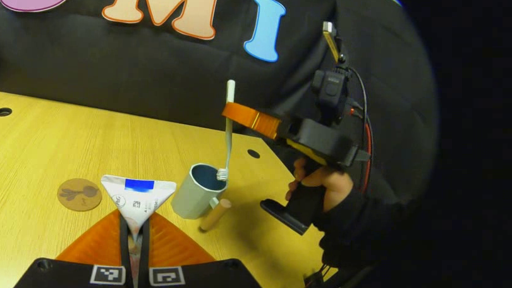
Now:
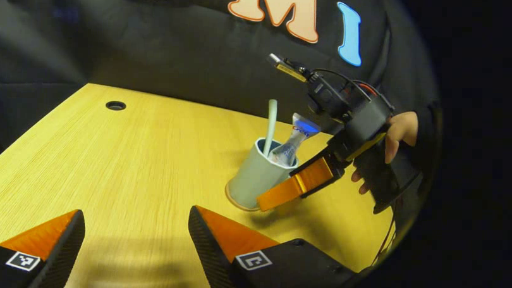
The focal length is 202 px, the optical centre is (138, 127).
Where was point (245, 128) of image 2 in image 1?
[121, 130]
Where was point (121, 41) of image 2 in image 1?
[11, 53]
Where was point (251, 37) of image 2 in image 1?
[131, 39]
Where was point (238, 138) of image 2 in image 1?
[104, 140]
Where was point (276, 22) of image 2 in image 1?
[158, 21]
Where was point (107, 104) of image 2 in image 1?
out of view
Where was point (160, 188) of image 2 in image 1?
[3, 182]
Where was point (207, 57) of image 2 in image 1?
[85, 63]
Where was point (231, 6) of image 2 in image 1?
[105, 10]
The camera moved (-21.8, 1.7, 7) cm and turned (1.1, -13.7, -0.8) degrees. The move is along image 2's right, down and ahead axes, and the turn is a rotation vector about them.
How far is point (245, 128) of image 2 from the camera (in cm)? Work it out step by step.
Same point in image 1: (121, 130)
Lens distortion: too large to triangulate
Depth ≈ 52.6 cm
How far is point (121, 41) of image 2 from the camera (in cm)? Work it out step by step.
Same point in image 1: (11, 53)
Lens distortion: too large to triangulate
Depth ≈ 52.7 cm
